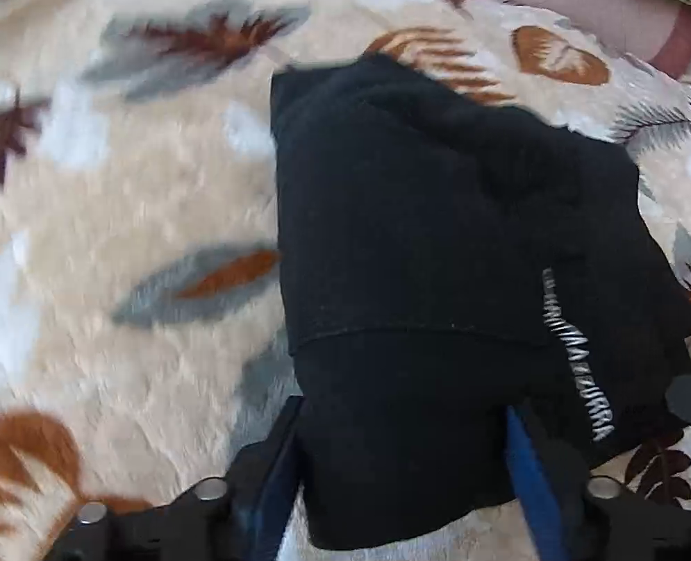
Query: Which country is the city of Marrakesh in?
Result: Marrakesh is in Morocco.
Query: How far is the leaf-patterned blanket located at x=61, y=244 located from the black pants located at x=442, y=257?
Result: 152 mm
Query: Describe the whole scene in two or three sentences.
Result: A dark folded cloth item, which looks like clothing, rests on a cream cover printed with brown, orange and grey leaves. Pale lettering runs down the right side of the cloth. Two black and blue gripper jaws reach in from the bottom edge, close to the cloth.
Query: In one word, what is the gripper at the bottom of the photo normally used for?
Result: Grasping
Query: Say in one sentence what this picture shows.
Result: A folded black piece of fabric with pale lettering lies on a soft leaf-patterned cover, with a gripper's two jaws reaching in from below.
